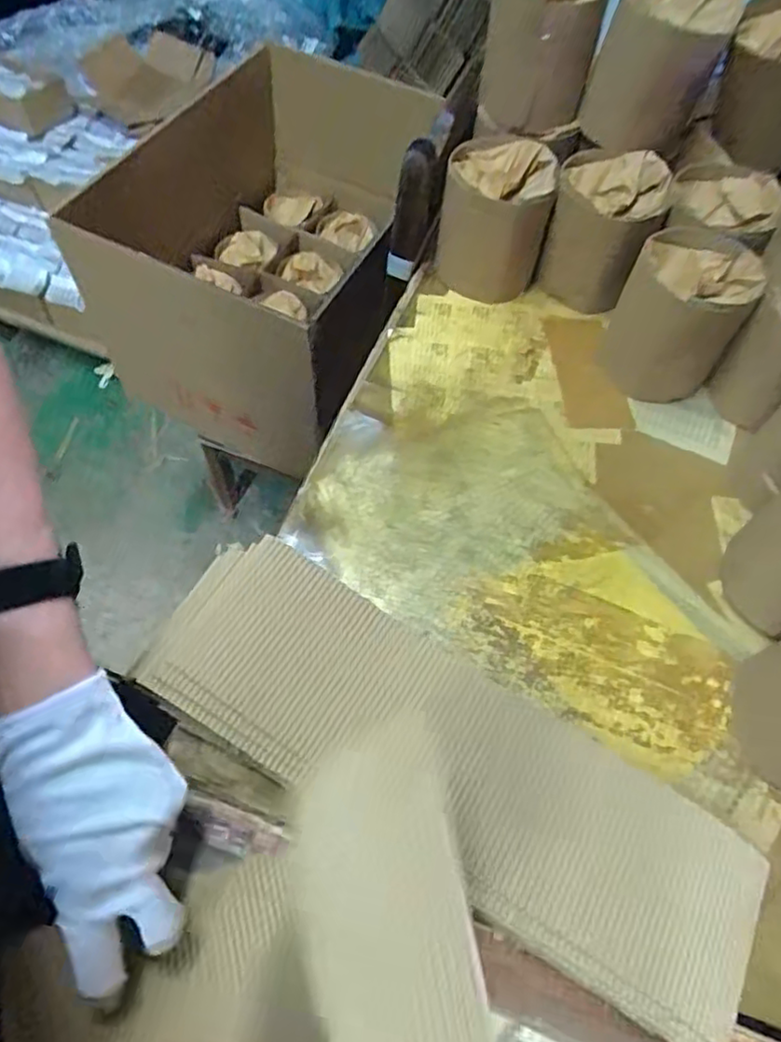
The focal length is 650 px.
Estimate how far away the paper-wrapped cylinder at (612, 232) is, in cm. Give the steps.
Edges: (624, 152), (586, 314)
True span ≈ 16.3 cm
Span in the image = √((624 − 586)² + (314 − 152)²) = 166 px
Depth = focal length × true span / span in the image = 650 × 16.3 / 166 = 63.8 cm
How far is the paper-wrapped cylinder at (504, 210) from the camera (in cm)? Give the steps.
Edges: (510, 136), (483, 303)
True span ≈ 16.9 cm
Span in the image = √((510 − 483)² + (303 − 136)²) = 169 px
Depth = focal length × true span / span in the image = 650 × 16.9 / 169 = 65.0 cm
